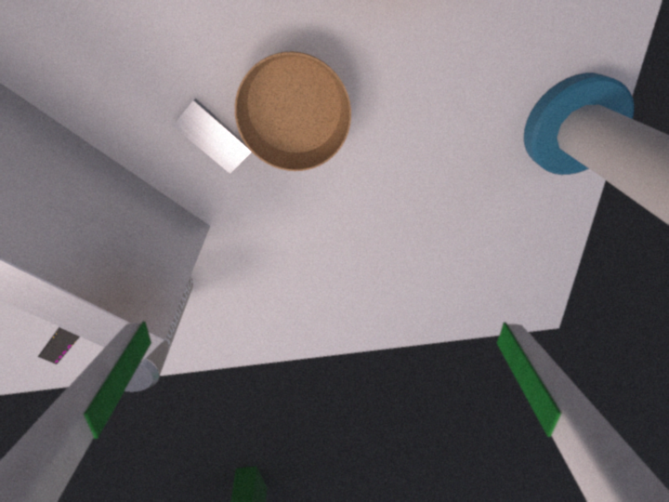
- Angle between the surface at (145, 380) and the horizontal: 1 deg
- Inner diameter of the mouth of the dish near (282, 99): 3.6 inches
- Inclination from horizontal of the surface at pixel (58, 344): 0 deg
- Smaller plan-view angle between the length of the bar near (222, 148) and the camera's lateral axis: 47 deg
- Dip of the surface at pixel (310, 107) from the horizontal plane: 0 deg
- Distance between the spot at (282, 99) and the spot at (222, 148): 2.8 inches
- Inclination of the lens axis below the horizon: 55 deg
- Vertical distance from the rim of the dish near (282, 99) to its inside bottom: 1.1 inches
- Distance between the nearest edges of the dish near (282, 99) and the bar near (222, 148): 0.6 inches
